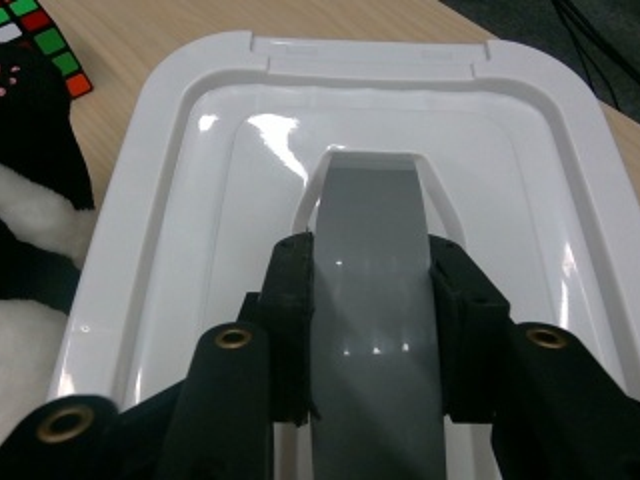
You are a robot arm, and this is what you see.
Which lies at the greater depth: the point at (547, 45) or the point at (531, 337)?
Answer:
The point at (547, 45) sits farther back.
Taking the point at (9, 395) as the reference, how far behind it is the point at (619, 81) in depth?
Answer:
106.6 cm behind.
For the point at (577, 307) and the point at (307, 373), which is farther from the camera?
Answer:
The point at (577, 307) sits farther back.
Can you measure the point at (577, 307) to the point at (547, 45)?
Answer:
They're about 139.7 cm apart.
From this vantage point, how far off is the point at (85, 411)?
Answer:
I'd estimate 6.2 cm.
